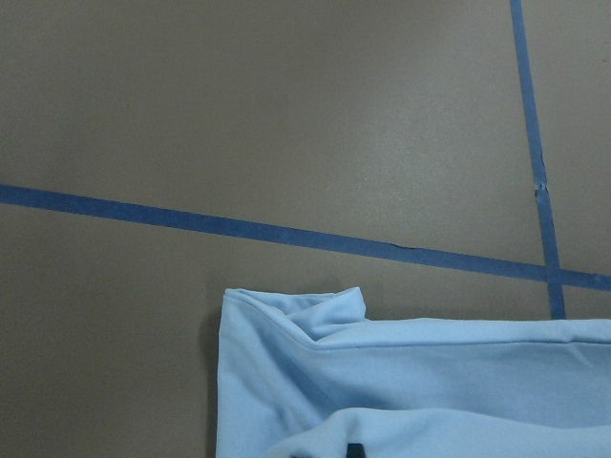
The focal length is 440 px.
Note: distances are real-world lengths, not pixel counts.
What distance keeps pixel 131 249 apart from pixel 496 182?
225 mm

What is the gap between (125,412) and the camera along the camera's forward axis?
0.20 meters

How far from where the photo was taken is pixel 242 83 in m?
0.28

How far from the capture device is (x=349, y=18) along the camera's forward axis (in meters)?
0.31

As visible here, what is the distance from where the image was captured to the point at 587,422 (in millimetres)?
233

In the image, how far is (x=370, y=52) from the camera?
1.004ft

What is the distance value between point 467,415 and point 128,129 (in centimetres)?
23.6

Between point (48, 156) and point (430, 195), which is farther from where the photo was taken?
point (430, 195)

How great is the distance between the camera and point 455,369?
228mm

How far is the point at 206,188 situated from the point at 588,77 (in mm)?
302

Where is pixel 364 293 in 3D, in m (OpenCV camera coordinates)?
(0.032, 0.034, 0.243)

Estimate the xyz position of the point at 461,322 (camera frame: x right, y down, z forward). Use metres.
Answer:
(0.083, 0.048, 0.236)

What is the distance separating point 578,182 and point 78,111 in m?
0.32

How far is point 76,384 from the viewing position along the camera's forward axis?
0.20 meters

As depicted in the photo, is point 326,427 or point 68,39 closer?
point 326,427

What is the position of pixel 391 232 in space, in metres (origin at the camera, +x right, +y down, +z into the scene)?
(0.050, 0.000, 0.259)

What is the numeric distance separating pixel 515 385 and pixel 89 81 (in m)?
0.29

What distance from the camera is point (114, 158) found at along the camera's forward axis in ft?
0.80

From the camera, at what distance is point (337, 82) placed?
0.955 ft

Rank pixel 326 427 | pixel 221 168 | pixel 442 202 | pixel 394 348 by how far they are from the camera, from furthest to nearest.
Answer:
1. pixel 442 202
2. pixel 221 168
3. pixel 394 348
4. pixel 326 427

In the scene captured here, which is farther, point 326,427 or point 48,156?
point 48,156

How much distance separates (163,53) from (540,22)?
0.954 ft

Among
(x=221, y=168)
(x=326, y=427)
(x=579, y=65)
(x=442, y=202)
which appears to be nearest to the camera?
(x=326, y=427)
